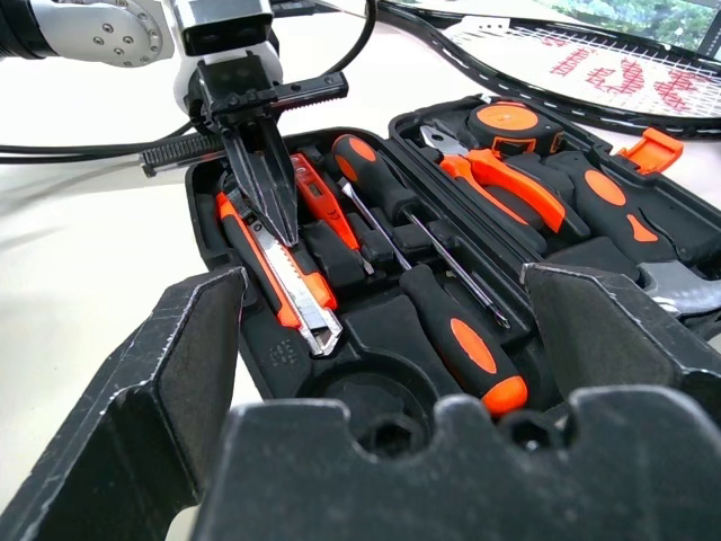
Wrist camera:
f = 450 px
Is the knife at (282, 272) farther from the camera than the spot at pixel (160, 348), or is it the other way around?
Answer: the knife at (282, 272)
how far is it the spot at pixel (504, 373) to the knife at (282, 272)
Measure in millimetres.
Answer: 115 millimetres
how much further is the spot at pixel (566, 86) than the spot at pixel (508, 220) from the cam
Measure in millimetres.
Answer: 205 millimetres
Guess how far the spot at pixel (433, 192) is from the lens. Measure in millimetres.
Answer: 270 millimetres
